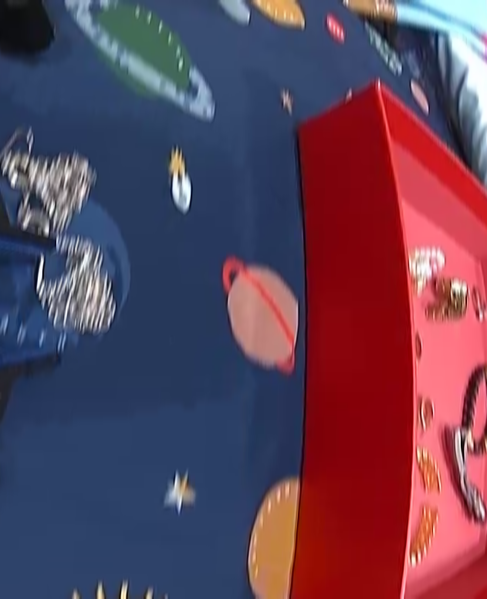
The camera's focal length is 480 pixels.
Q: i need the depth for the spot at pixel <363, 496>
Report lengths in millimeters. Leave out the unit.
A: 152
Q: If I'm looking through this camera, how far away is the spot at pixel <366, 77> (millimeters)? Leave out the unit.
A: 308
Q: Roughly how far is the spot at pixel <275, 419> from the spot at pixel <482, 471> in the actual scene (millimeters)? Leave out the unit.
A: 230
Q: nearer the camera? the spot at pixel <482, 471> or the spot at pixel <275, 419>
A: spot at pixel <275, 419>
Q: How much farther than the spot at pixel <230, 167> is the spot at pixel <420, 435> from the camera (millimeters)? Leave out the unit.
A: 64
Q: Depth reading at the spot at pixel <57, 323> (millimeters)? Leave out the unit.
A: 125
